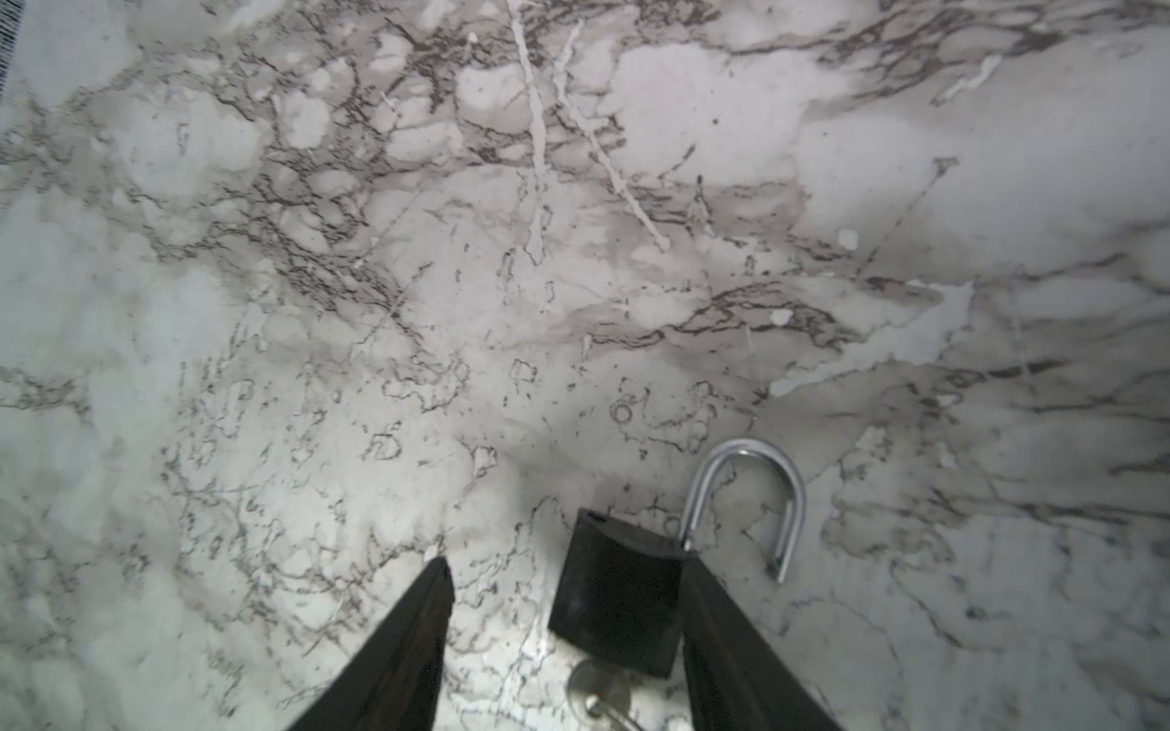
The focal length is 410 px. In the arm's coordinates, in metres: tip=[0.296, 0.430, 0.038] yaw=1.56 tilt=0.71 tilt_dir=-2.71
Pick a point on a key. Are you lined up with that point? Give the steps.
Key: pixel (595, 690)
Where the gripper would land if lowered straight down: (576, 570)
Offset right in the picture ≈ 0.001 m
Offset up in the picture ≈ -0.032 m
Picture right, in the arm's axes = (cos(yaw), sin(yaw)) = (cos(1.56), sin(1.56)) = (0.011, 1.000)
Picture up, in the arm's axes = (-sin(yaw), cos(yaw)) = (-1.000, 0.011)
Move = offset right × picture right + offset up × picture up = 0.001 × (0.011, 1.000) + (-0.032) × (-1.000, 0.011) = (0.032, 0.001) m
Target = tip + move = (0.296, 0.430) + (0.032, 0.001) = (0.328, 0.431) m
Length of the move = √(0.032² + 0.001²) = 0.032 m
Lined up (within 0.02 m)? 0.032 ≥ 0.02, so no
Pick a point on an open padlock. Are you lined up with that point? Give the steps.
Open padlock: pixel (617, 594)
Where the gripper would land if lowered straight down: (576, 570)
Offset right in the picture ≈ 0.011 m
Offset up in the picture ≈ -0.004 m
Picture right, in the arm's axes = (cos(yaw), sin(yaw)) = (cos(1.56), sin(1.56)) = (0.011, 1.000)
Picture up, in the arm's axes = (-sin(yaw), cos(yaw)) = (-1.000, 0.011)
Move = offset right × picture right + offset up × picture up = 0.011 × (0.011, 1.000) + (-0.004) × (-1.000, 0.011) = (0.004, 0.011) m
Target = tip + move = (0.296, 0.430) + (0.004, 0.011) = (0.300, 0.441) m
Length of the move = √(0.004² + 0.011²) = 0.012 m
Lined up (within 0.02 m)? 0.012 < 0.02, so yes
